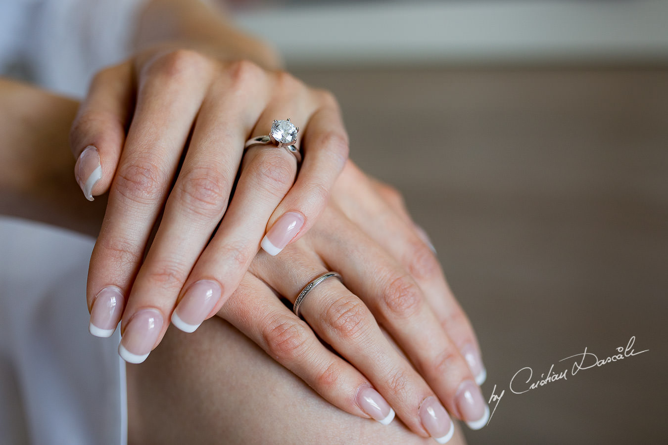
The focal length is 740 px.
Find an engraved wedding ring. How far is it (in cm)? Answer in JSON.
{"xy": [310, 288], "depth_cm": 23.2}
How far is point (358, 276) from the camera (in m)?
0.244
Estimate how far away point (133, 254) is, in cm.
21.4
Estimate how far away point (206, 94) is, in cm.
24.5
